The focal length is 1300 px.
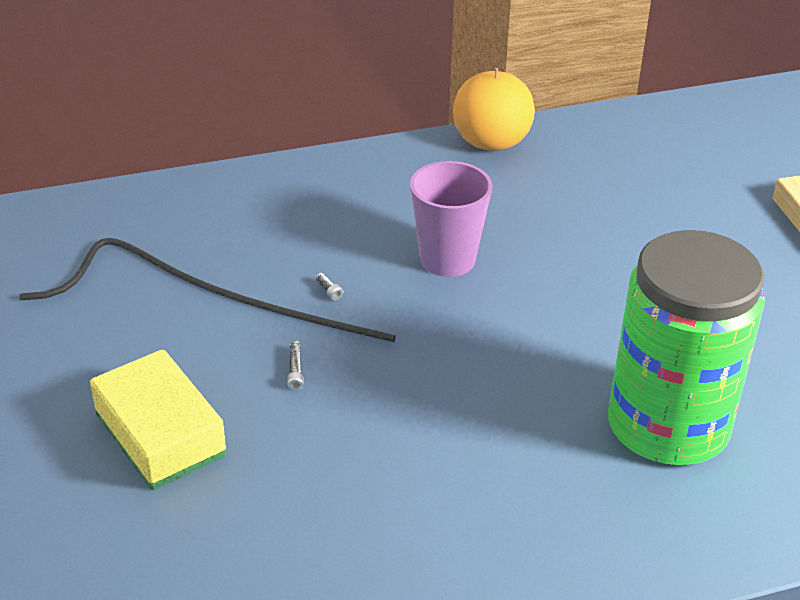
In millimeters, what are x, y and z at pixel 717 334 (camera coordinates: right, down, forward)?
(205, 22, 836)

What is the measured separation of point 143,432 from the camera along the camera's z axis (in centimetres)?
89.0

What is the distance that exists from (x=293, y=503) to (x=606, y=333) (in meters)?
0.298

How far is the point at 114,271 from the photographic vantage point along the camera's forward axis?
1.082 metres

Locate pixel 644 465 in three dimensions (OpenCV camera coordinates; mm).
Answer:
(174, 118, 922)

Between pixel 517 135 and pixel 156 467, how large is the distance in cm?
49.4

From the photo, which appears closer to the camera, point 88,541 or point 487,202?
point 88,541

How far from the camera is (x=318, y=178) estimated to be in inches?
46.83

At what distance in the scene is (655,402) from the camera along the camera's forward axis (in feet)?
2.901

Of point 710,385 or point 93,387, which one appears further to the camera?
point 93,387

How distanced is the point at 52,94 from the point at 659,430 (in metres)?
2.479

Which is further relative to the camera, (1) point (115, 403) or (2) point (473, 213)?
(2) point (473, 213)

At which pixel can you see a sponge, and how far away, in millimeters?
[158,419], 900 millimeters

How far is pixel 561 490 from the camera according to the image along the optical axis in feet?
2.962

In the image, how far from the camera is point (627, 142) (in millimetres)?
1242

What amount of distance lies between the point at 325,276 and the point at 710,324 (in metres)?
0.352

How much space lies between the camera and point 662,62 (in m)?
3.241

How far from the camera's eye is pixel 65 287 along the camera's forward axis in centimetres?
105.8
